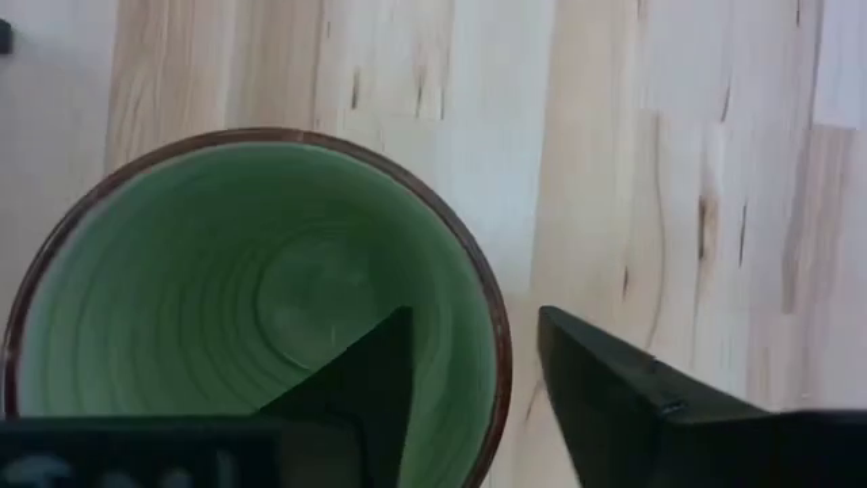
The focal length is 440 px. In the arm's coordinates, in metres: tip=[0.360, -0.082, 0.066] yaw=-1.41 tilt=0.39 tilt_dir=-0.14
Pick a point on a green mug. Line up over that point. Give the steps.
Green mug: at (236, 255)
Spot straight below the gripper: (477, 321)
Error right in the image: about -0.069 m
Error up in the image: about 0.015 m
Image right, in the arm's axes = (cos(yaw), sin(yaw)) = (cos(-1.41), sin(-1.41)) = (0.160, -0.987)
Image up, in the arm's axes = (-sin(yaw), cos(yaw)) = (0.987, 0.160)
Move = error right * image right + error up * image up = -0.069 * (0.160, -0.987) + 0.015 * (0.987, 0.160) = (0.004, 0.071) m
New position = tip + move = (0.360, -0.082) + (0.004, 0.071) = (0.364, -0.011) m
Distance to move = sqrt(0.004^2 + 0.071^2) = 0.071 m
Lined up before the move (within 0.02 m)? 0.071 >= 0.02, so no
